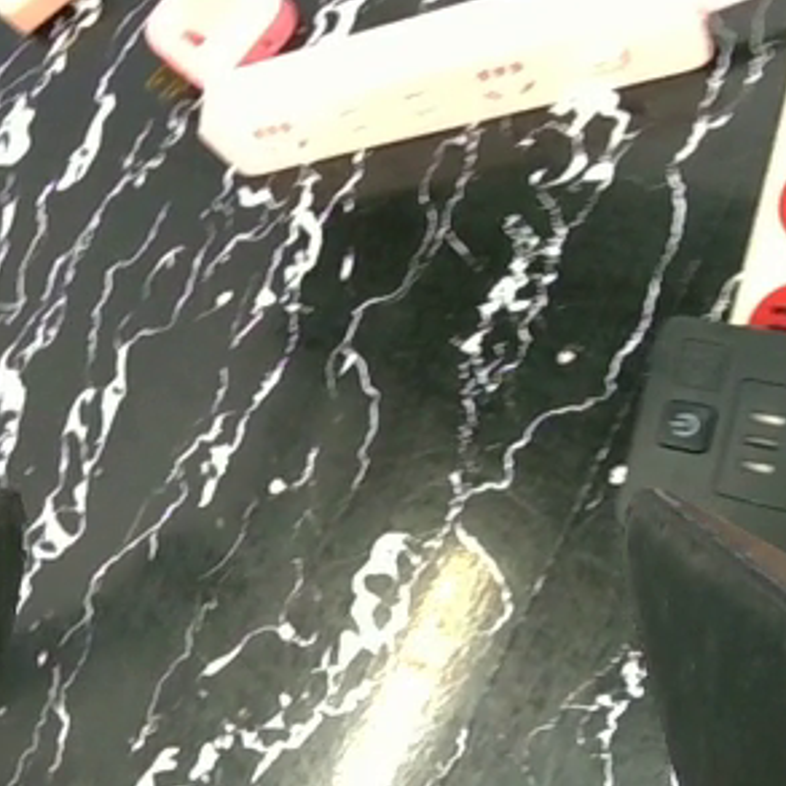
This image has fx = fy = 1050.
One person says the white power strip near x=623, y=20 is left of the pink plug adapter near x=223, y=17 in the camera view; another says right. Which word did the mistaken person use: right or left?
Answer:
left
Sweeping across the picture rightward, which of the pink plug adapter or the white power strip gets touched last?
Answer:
the white power strip
